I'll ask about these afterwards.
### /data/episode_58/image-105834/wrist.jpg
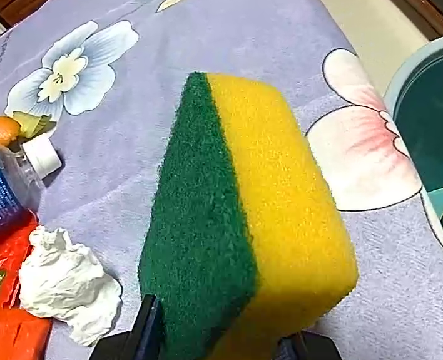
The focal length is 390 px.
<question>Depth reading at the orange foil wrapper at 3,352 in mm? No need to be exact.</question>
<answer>197 millimeters</answer>
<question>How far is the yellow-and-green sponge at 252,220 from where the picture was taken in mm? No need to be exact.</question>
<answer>69 millimeters</answer>
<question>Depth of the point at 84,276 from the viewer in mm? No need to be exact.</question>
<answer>193 millimeters</answer>
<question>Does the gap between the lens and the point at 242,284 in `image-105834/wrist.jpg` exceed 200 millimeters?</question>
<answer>no</answer>
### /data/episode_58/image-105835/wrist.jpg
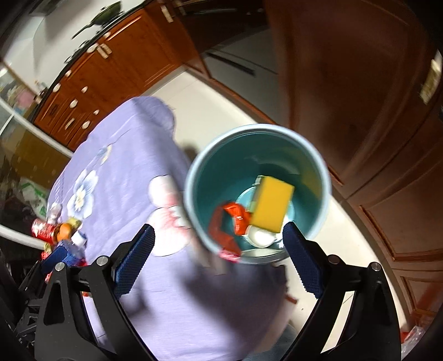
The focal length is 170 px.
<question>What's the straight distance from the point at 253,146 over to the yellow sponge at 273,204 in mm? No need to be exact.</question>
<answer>128 millimeters</answer>
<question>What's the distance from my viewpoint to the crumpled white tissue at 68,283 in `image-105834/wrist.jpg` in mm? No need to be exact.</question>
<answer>191 millimeters</answer>
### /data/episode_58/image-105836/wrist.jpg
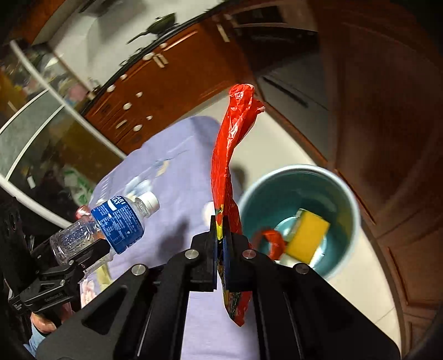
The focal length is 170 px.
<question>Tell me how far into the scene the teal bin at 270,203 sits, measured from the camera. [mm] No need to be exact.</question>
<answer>386 millimeters</answer>
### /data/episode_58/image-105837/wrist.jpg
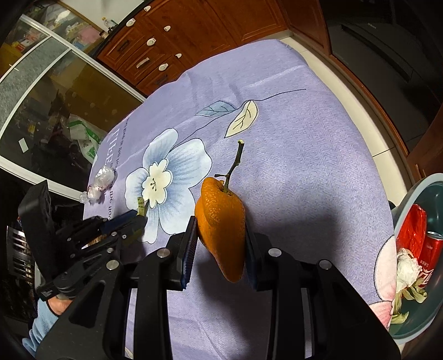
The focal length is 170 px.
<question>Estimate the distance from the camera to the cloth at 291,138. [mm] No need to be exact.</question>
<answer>145 millimeters</answer>
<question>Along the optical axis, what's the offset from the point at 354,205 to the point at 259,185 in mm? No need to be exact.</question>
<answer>47 millimeters</answer>
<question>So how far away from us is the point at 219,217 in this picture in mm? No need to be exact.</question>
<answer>90 millimeters</answer>
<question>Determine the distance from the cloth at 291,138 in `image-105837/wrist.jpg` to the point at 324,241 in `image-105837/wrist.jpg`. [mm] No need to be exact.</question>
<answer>94 millimeters</answer>
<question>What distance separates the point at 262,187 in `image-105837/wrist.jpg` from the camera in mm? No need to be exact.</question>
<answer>145 millimeters</answer>
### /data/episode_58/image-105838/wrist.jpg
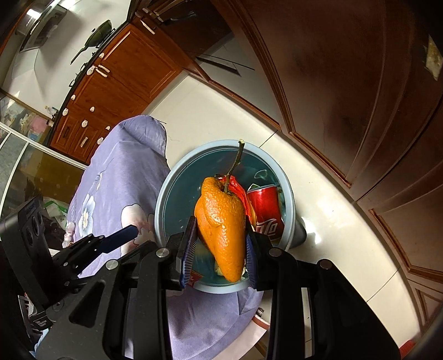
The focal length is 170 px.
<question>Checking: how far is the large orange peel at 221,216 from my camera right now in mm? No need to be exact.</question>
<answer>90 millimeters</answer>
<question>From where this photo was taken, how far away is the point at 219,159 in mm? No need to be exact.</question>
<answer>303 millimeters</answer>
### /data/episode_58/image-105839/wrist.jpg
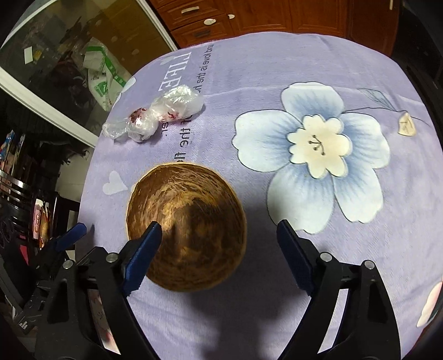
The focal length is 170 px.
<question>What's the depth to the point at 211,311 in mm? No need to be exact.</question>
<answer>121 millimeters</answer>
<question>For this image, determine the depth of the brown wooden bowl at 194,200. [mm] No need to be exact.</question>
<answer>152 millimeters</answer>
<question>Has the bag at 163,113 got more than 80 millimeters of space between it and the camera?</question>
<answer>yes</answer>
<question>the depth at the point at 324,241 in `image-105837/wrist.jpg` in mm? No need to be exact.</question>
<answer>106 millimeters</answer>
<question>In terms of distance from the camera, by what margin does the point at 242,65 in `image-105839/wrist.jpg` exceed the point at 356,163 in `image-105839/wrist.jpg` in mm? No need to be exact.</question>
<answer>80 millimeters</answer>
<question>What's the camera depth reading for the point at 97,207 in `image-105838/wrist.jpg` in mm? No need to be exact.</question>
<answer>343 millimeters</answer>
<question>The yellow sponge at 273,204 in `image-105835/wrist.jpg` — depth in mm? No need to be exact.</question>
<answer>347 millimeters</answer>
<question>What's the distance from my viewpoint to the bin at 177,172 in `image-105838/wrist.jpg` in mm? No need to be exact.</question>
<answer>301 millimeters</answer>
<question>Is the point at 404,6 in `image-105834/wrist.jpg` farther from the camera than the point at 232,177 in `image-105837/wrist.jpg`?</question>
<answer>yes</answer>
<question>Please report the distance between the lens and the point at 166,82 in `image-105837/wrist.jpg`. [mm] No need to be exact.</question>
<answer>1127 millimeters</answer>
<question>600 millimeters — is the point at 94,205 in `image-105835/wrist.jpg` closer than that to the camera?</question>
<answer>yes</answer>
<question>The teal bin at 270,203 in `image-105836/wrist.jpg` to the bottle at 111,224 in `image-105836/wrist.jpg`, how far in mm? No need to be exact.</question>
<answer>332 millimeters</answer>
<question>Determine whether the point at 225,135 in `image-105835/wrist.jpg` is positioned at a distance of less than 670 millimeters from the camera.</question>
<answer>yes</answer>
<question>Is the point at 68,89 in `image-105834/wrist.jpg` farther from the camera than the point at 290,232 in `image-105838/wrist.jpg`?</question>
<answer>yes</answer>
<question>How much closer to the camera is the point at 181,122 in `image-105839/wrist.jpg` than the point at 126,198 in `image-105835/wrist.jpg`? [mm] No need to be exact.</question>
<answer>63 millimeters</answer>
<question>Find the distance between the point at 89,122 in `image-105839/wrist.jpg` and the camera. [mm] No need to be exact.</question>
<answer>1332 millimeters</answer>
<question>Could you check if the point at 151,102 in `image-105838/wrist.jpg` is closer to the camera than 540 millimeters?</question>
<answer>no</answer>
